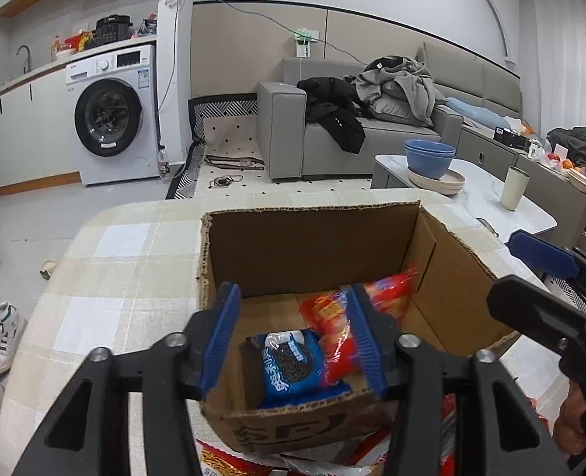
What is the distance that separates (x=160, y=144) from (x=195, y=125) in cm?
51.8

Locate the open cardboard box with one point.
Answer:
[319, 250]

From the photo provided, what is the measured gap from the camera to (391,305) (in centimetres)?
22.3

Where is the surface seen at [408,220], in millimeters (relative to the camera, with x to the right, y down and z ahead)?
(127, -19, 276)

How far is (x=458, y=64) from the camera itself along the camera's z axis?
7.034 ft

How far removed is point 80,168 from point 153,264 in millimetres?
2138

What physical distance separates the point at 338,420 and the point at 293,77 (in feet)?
7.739

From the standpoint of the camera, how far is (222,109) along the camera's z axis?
84.71 inches

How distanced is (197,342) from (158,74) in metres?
2.065

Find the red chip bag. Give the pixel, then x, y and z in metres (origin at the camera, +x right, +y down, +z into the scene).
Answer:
(391, 295), at (0.088, 0.052, 0.226)

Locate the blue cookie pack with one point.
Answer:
(288, 365)

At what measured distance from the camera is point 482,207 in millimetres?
786

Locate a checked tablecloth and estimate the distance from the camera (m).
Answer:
[117,277], 0.324 m

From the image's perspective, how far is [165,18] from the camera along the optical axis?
4.103 ft

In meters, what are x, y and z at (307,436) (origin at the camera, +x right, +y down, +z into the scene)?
(0.008, 0.124, 0.133)

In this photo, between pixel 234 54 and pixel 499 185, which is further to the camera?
pixel 234 54

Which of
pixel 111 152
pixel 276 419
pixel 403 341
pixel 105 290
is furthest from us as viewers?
pixel 111 152

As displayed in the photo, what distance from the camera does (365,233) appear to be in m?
0.274

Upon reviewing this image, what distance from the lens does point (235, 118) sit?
7.263ft

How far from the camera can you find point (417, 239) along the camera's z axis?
0.281 m

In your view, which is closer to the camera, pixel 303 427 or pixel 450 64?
pixel 303 427
